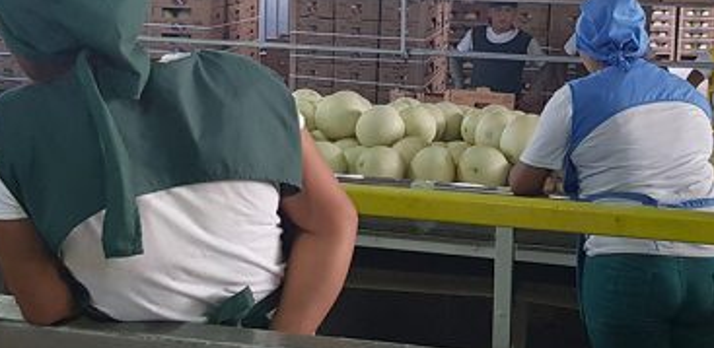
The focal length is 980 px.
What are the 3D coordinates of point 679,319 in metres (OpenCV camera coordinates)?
(0.84, 0.38, 2.51)

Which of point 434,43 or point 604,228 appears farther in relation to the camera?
point 434,43

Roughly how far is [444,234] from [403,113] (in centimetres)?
91

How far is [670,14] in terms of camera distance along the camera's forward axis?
13.0 meters

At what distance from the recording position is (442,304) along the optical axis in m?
3.29

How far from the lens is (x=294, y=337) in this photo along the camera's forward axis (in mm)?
1222

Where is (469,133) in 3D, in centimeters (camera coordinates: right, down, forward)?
(40, -15, 348)

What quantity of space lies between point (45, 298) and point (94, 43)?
331 millimetres

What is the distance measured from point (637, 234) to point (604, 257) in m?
0.27

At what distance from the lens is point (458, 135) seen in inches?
143

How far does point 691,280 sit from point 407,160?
1135 mm

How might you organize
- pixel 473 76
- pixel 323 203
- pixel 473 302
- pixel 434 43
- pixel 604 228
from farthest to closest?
pixel 434 43
pixel 473 76
pixel 473 302
pixel 604 228
pixel 323 203

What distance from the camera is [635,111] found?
8.00 ft

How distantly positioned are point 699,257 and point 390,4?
5.24m

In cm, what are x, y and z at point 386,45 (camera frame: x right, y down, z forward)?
(23, -100, 756)

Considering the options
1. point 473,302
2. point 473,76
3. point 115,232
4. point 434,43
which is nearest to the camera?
point 115,232

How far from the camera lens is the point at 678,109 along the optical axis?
2.46m

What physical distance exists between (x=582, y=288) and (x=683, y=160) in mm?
431

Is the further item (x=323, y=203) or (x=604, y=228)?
(x=604, y=228)

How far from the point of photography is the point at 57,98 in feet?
4.17

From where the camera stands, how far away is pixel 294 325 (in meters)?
1.54

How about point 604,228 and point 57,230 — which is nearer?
point 57,230

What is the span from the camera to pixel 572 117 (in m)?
2.49
